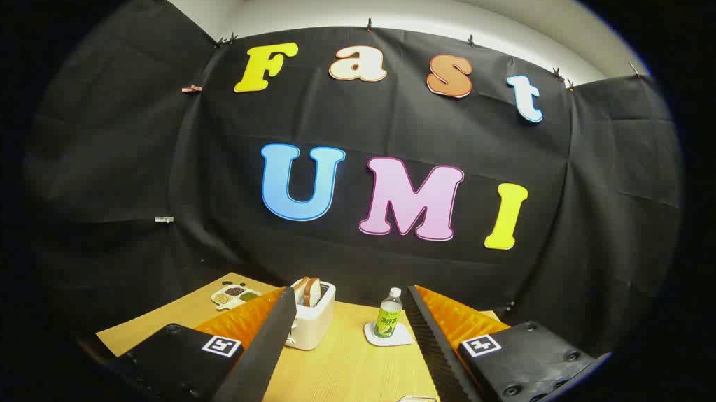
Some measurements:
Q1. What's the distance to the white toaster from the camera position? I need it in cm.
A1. 50.3

